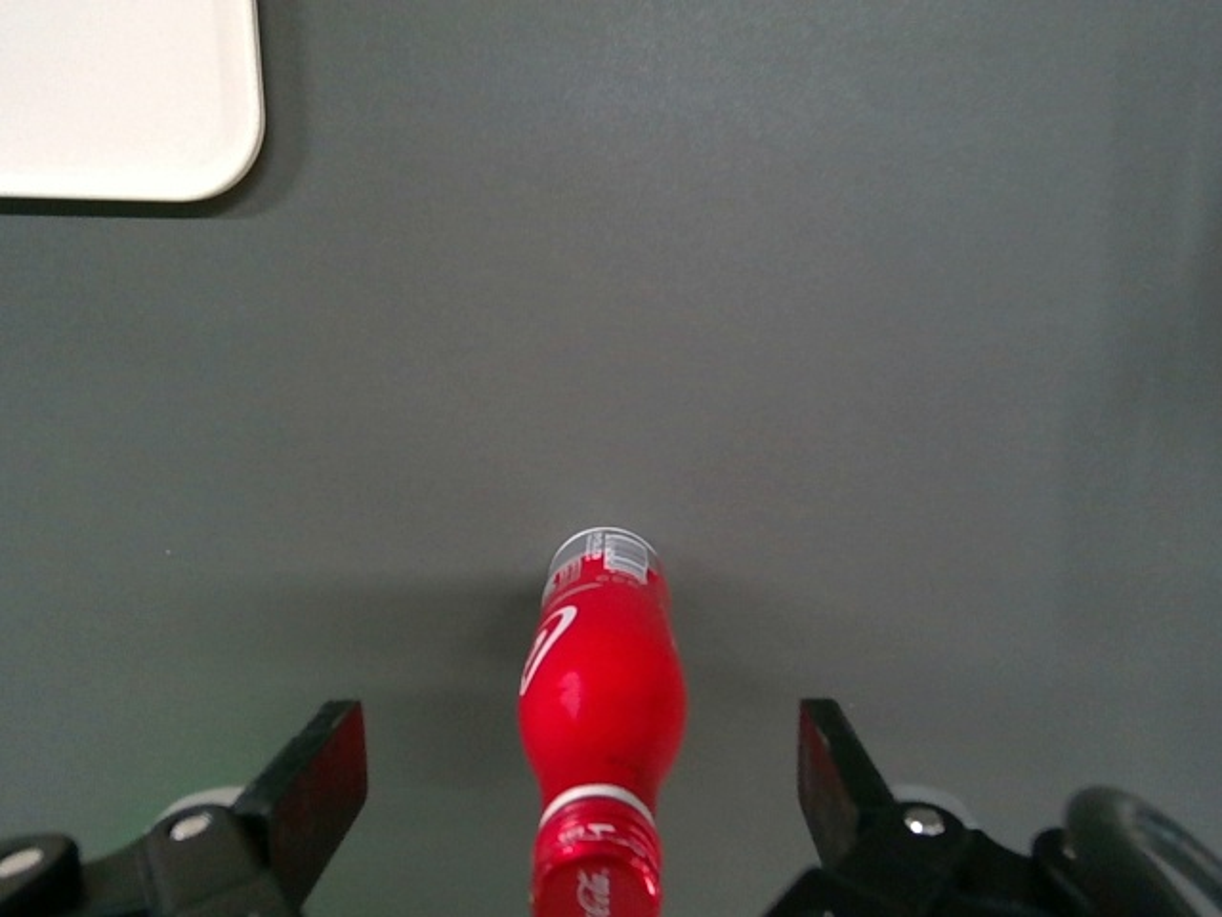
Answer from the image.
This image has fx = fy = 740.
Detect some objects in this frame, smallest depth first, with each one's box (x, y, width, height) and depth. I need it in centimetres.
1. red bottle: [519, 529, 166, 388]; 19.1 cm
2. white plastic tray: [0, 0, 263, 201]; 28.1 cm

